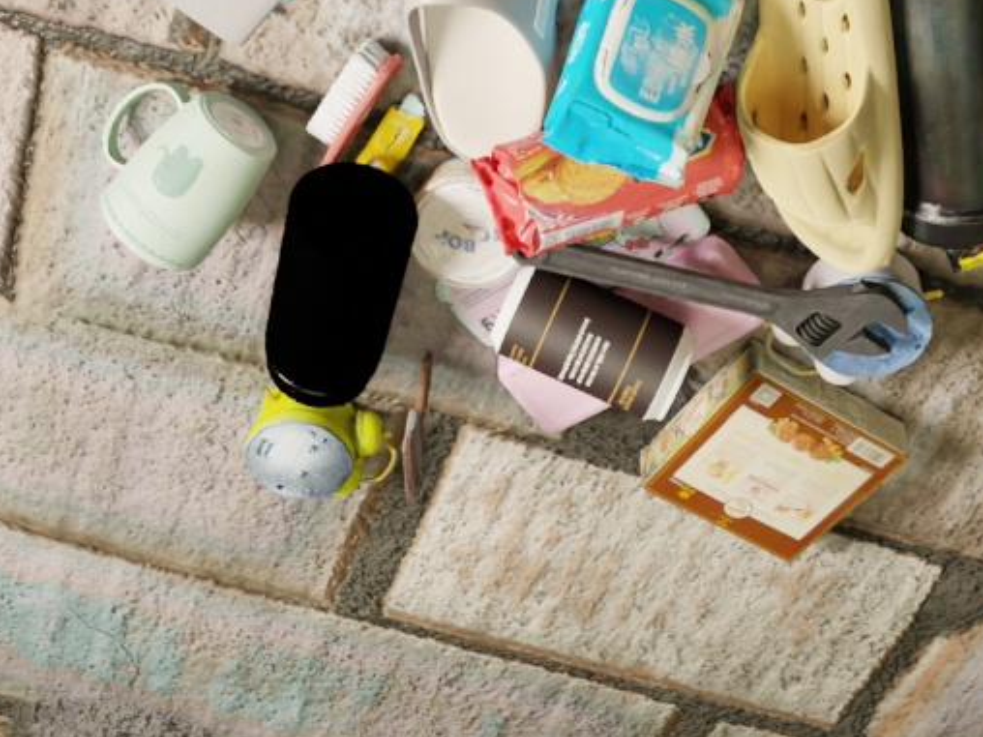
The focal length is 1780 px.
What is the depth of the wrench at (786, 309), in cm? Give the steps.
Opposite edges: (527, 262), (924, 314)
True size parallel to the image plane ≈ 26.7 cm
Apparent size = √((924 - 527)² + (314 - 262)²) = 400 px
Depth = focal length · true size / apparent size = 1780 · 26.7 / 400 = 118.8 cm
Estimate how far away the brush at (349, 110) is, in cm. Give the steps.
Opposite edges: (396, 51), (318, 164)
True size parallel to the image plane ≈ 9.2 cm
Apparent size = √((396 - 318)² + (164 - 51)²) = 137 px
Depth = focal length · true size / apparent size = 1780 · 9.2 / 137 = 119.5 cm
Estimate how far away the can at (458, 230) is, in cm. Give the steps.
Opposite edges: (464, 158), (464, 287)
True size parallel to the image plane ≈ 8.8 cm
Apparent size = 287 - 158 = 129 px
Depth = focal length · true size / apparent size = 1780 · 8.8 / 129 = 121.4 cm
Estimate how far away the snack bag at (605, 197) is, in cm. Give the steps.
Opposite edges: (490, 208), (742, 142)
True size parallel to the image plane ≈ 16.8 cm
Apparent size = √((742 - 490)² + (208 - 142)²) = 260 px
Depth = focal length · true size / apparent size = 1780 · 16.8 / 260 = 115.0 cm
